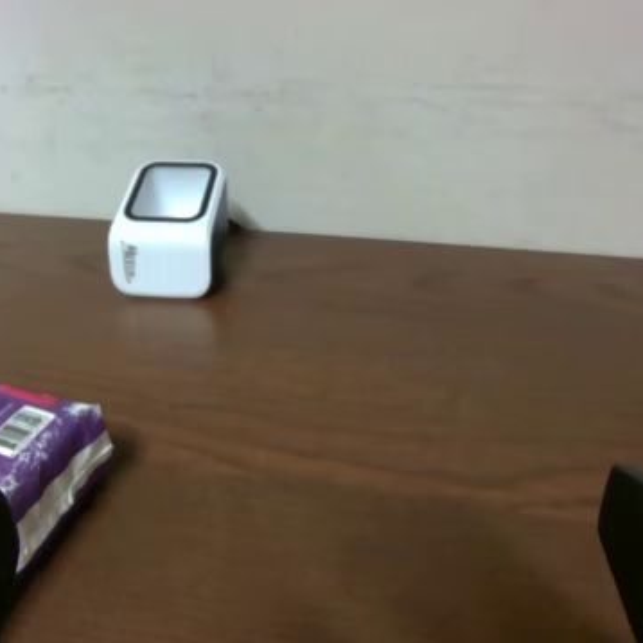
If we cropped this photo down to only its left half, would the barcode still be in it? Yes
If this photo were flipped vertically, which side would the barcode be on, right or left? Left
